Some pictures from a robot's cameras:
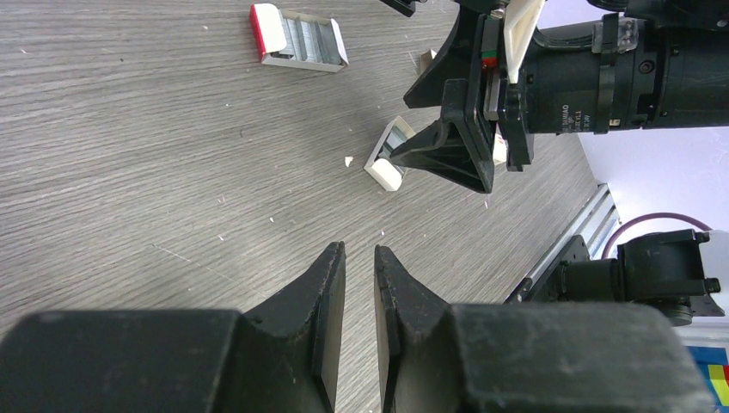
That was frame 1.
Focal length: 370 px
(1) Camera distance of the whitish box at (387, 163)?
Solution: approx. 29.1 cm
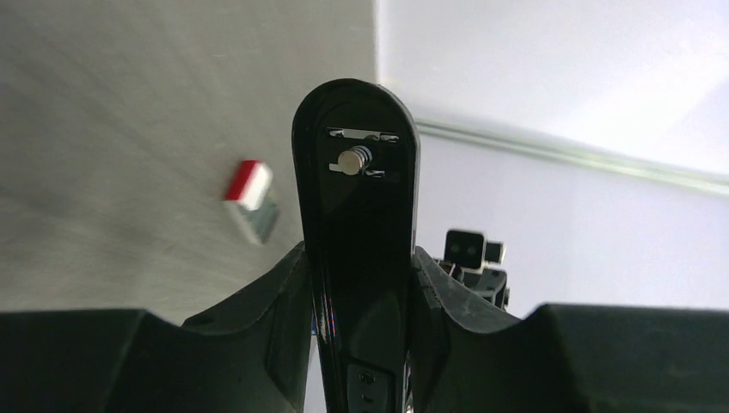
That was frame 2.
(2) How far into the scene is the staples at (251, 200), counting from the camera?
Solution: approx. 26.6 cm
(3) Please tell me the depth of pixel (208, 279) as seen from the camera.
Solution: approx. 26.4 cm
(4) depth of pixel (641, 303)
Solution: approx. 77.6 cm
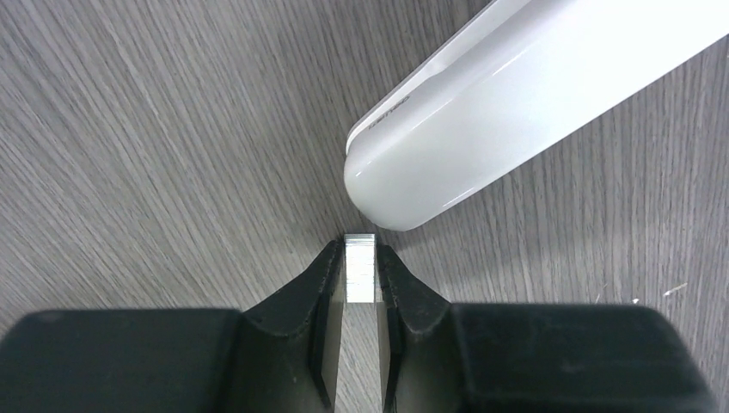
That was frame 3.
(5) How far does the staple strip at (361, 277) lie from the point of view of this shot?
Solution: approx. 15.2 cm
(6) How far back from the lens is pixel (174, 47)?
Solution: approx. 11.6 cm
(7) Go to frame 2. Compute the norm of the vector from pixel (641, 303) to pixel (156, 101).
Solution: approx. 94.4 cm
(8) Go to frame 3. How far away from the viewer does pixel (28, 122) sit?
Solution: approx. 12.3 cm
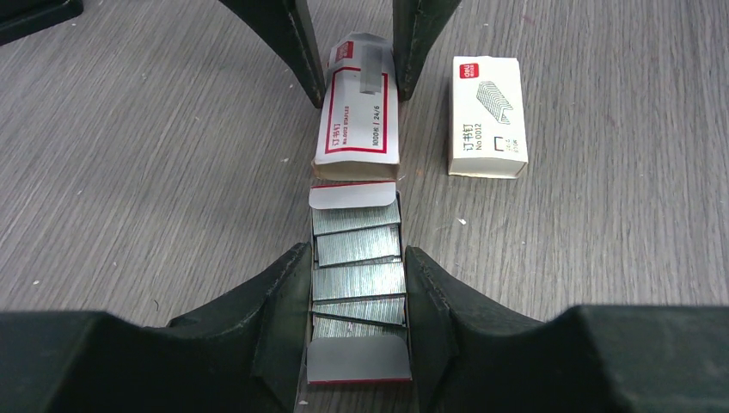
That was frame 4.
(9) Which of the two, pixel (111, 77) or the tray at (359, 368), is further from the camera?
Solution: pixel (111, 77)
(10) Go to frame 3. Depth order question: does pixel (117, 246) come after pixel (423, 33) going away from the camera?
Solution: yes
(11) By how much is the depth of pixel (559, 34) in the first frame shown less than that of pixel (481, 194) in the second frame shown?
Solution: 67.4 cm
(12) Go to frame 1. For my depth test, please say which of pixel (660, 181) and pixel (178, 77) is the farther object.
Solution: pixel (660, 181)
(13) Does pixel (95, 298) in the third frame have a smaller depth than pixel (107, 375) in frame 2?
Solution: no
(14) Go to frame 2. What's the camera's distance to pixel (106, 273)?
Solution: approx. 16.9 cm
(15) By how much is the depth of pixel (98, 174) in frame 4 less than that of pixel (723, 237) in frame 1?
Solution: 16.0 cm
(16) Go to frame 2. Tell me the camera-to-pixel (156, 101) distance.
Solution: approx. 17.7 cm
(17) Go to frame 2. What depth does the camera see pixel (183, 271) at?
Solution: approx. 23.1 cm
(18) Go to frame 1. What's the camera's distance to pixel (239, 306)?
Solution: approx. 21.3 cm
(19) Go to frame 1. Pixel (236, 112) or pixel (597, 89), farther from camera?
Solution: pixel (236, 112)
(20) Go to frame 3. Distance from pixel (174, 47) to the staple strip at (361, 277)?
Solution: approx. 10.5 cm
